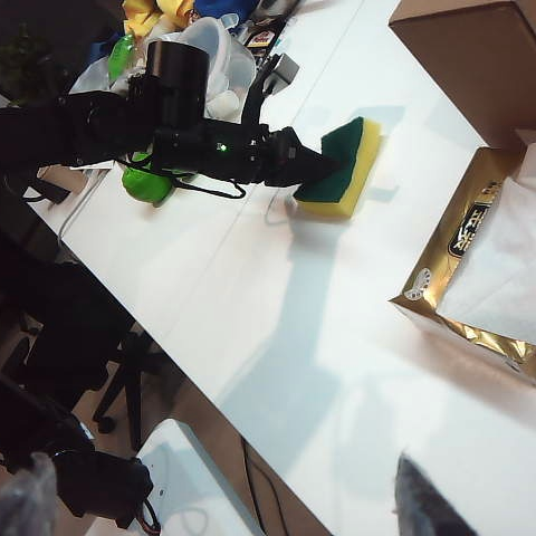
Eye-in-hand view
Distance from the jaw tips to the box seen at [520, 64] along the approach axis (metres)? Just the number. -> 0.230
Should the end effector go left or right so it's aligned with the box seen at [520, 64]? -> right
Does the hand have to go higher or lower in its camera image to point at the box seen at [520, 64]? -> up
